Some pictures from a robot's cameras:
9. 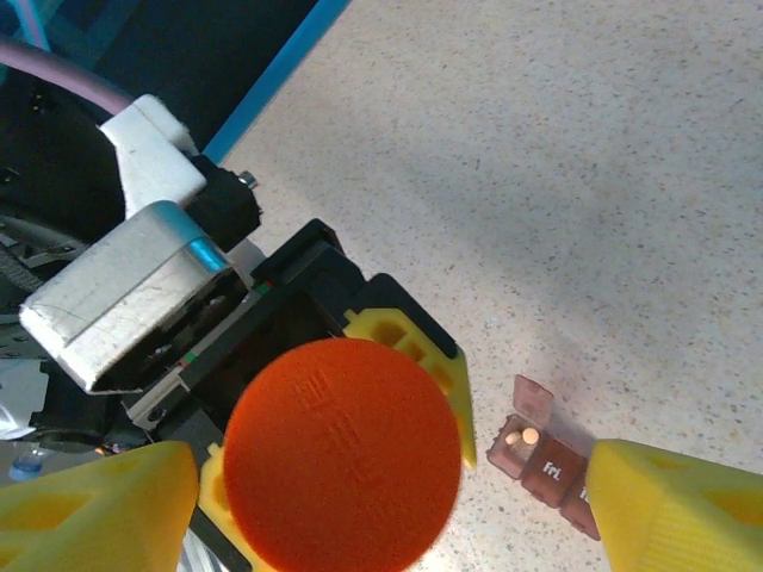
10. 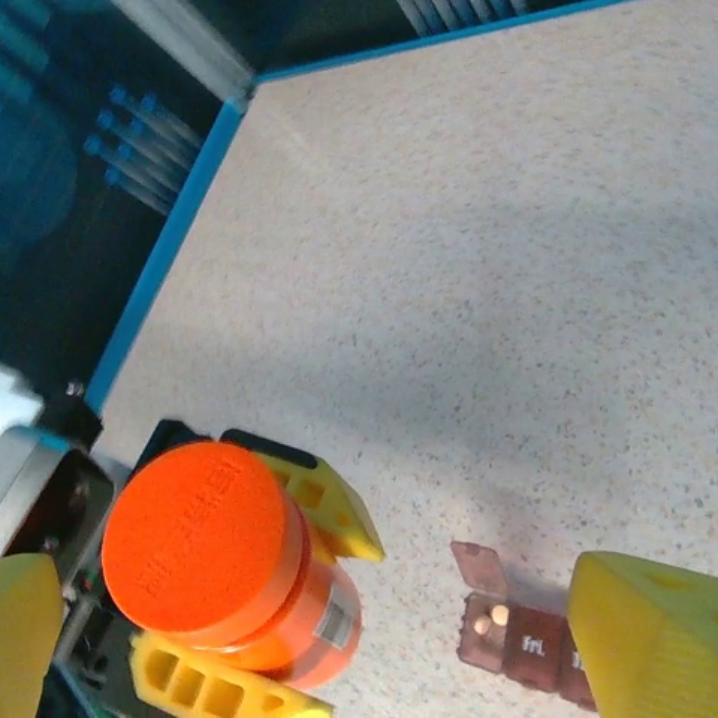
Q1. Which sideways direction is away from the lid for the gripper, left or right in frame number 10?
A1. right

